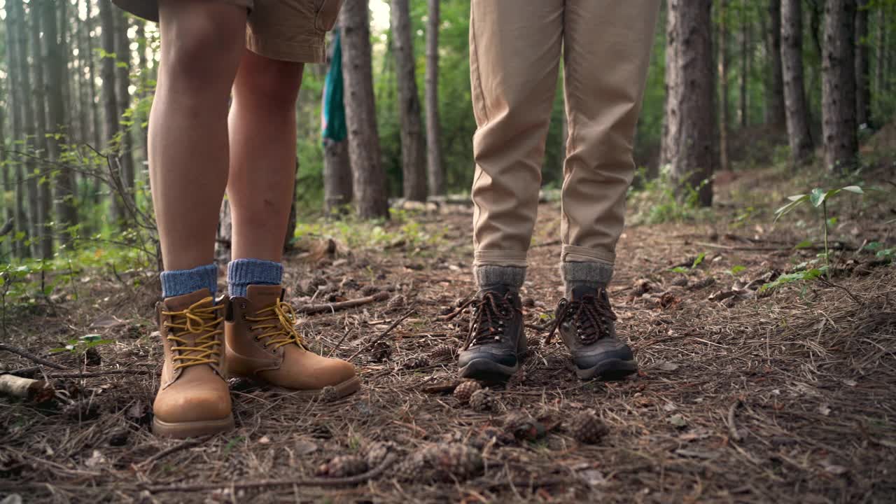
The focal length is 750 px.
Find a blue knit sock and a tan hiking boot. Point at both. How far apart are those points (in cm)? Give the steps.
Blue knit sock: pixel (189, 281), depth: about 111.3 cm
Tan hiking boot: pixel (192, 367), depth: about 111.3 cm
Offset in the image plane: about 12.9 cm
Depth offset = 111.3 - 111.3 = 0.0 cm
Total distance = sqrt(offset in the image plane^2 + depth offset^2) = sqrt(12.9^2 + 0.0^2) = 12.9 cm
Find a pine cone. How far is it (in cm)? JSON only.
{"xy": [441, 463], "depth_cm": 93.2}
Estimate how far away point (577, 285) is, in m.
1.339
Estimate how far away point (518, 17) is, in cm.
128.2
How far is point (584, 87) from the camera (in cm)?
132.6
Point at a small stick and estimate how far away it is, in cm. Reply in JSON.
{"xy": [280, 481], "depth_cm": 92.3}
